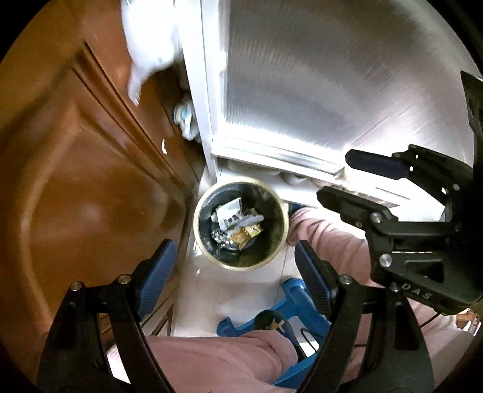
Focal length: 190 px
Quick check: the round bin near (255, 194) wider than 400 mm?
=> no
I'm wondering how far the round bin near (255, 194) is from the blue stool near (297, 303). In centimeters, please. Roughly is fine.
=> Roughly 38 cm.
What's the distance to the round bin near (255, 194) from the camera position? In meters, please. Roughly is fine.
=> The round bin near (255, 194) sits about 0.54 m away.
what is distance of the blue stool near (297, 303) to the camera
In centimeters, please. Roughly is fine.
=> Depth: 49 cm.
